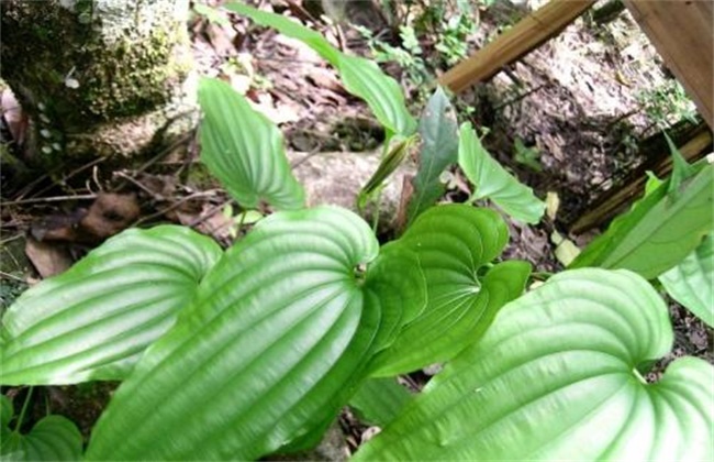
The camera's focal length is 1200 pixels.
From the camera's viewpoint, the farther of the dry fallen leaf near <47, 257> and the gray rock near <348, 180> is the gray rock.
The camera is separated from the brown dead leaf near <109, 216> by 1.6 m.
